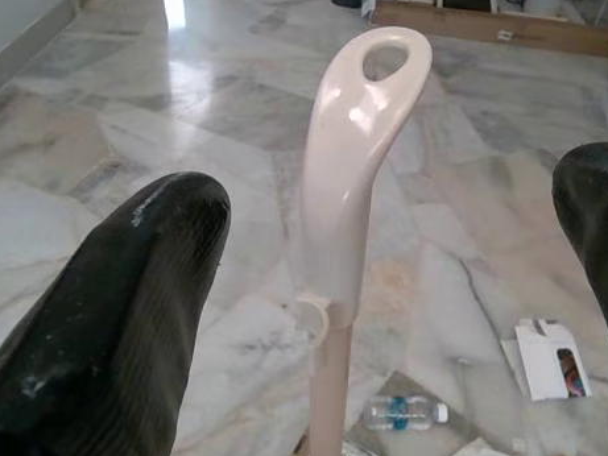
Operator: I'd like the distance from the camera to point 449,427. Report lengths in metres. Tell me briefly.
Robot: The depth is 0.925 metres.
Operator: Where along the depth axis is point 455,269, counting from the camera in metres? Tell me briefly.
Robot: The camera is 1.193 metres from point 455,269.
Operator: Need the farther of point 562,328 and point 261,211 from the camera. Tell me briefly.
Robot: Point 261,211, by depth.
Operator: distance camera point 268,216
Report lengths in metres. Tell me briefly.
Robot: That's 1.264 metres.
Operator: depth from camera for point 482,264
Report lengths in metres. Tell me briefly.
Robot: Somewhere near 1.213 metres.
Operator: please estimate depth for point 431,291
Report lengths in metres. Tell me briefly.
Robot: 1.141 metres.
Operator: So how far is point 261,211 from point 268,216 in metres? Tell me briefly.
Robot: That's roughly 0.025 metres.
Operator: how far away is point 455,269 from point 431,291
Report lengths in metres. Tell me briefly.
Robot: Estimated: 0.096 metres.
